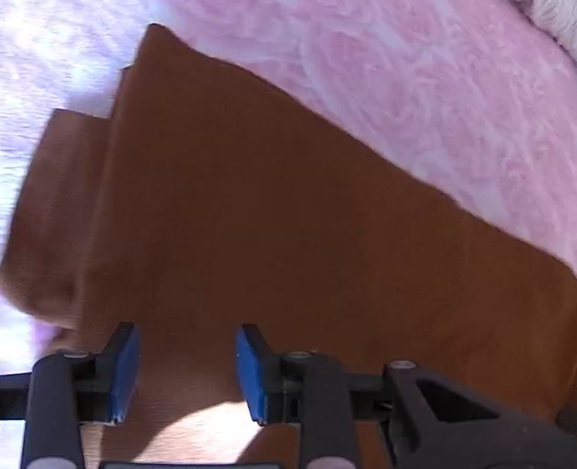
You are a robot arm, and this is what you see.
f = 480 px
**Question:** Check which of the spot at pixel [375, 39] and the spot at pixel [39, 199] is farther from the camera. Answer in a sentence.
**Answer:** The spot at pixel [375, 39] is the farther one.

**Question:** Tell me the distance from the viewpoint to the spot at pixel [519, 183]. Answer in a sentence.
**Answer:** The camera is 41.5 cm from the spot at pixel [519, 183].

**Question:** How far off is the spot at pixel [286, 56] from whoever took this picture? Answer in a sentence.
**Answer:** I'd estimate 29.3 cm.

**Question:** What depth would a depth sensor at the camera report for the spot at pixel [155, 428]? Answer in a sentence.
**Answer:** It's roughly 17.8 cm from the lens.

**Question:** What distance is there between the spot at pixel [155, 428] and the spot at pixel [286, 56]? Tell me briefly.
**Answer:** Approximately 23.2 cm.

